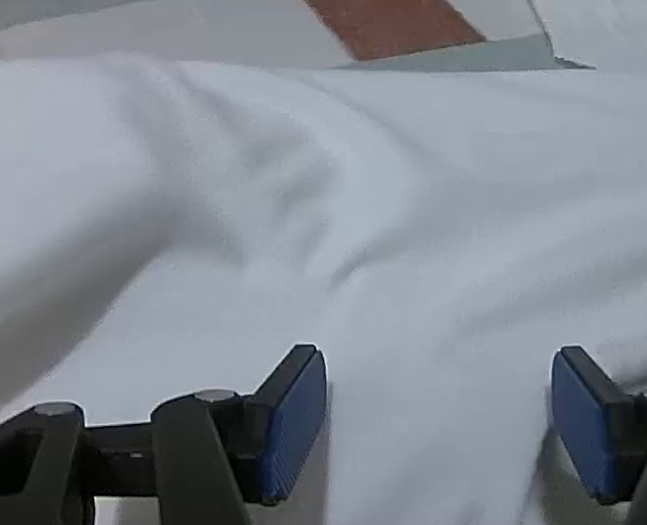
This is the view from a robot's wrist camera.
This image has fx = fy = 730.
**When you look at this photo, can you tell me which of the two, the spot at pixel 134,183 or the spot at pixel 458,97, is positioned farther away from the camera that took it?
A) the spot at pixel 458,97 B) the spot at pixel 134,183**
A

**Is the spot at pixel 232,122 farther from the camera than the spot at pixel 427,392, or is it the other way around?
A) the spot at pixel 232,122 B) the spot at pixel 427,392**
A

**camera to the spot at pixel 257,116 distance pls
A) 9 inches B) 13 inches C) 19 inches D) 6 inches**
A

**distance from camera to the spot at pixel 542,301?
A) 18 inches B) 81 inches C) 8 inches D) 38 inches**
C

**If I drew a straight line from the spot at pixel 458,97 to the spot at pixel 134,183, how long would it be?
A) 10 inches B) 5 inches**
B

**How far is the spot at pixel 118,299 from me, looking through this camera?
A) 8 inches B) 4 inches**
A

**The spot at pixel 232,122 and the spot at pixel 118,299: distance?
A) 11 inches B) 3 inches C) 22 inches D) 5 inches**
B

